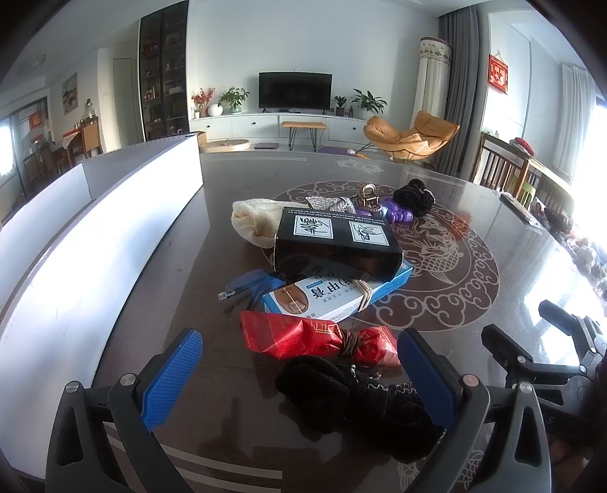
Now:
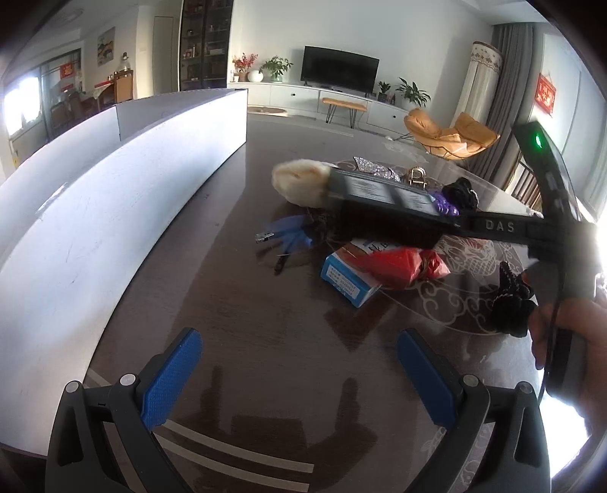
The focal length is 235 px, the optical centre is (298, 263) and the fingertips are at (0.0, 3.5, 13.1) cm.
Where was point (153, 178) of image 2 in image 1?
[121, 234]
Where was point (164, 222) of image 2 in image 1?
[135, 274]
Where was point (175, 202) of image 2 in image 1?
[142, 254]
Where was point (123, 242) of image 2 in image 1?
[101, 296]
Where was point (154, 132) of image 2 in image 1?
[119, 190]
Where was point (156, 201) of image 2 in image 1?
[125, 256]
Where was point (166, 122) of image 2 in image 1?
[129, 178]
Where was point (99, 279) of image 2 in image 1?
[86, 329]
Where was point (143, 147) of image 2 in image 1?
[110, 205]
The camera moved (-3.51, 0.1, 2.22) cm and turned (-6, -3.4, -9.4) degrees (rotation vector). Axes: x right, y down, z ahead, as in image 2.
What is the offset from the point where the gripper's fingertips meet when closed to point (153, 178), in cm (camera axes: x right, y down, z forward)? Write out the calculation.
Match in image 1: (121, 234)
Lens distortion: too large to triangulate
Depth by eye ≈ 16.4 cm
Right of the camera ≈ -12.5 cm
Down from the camera ≈ -7.3 cm
Offset = (right, down, depth) - fingertips = (-12.5, -7.3, 16.4) - (0.0, 3.5, 13.1) = (-12.5, -10.8, 3.3) cm
Is that point where the fingertips would close? no
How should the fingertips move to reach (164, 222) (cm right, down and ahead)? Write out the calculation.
Match in image 1: (135, 274)
Lens distortion: too large to triangulate
Depth by eye ≈ 20.8 cm
Right of the camera ≈ -13.6 cm
Down from the camera ≈ -4.1 cm
Offset = (right, down, depth) - fingertips = (-13.6, -4.1, 20.8) - (0.0, 3.5, 13.1) = (-13.6, -7.6, 7.7) cm
Is that point where the fingertips would close? no
